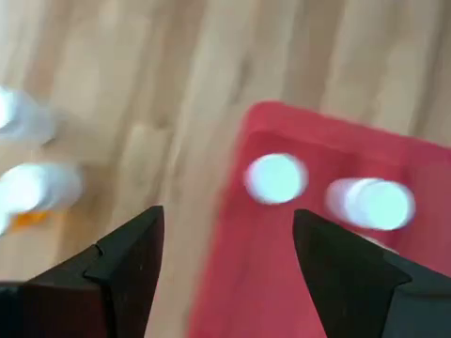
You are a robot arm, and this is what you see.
### Measure how far the white cap near (275, 175) is from the gripper's fingertips. Give it in centimeters. Just the number.
12.3

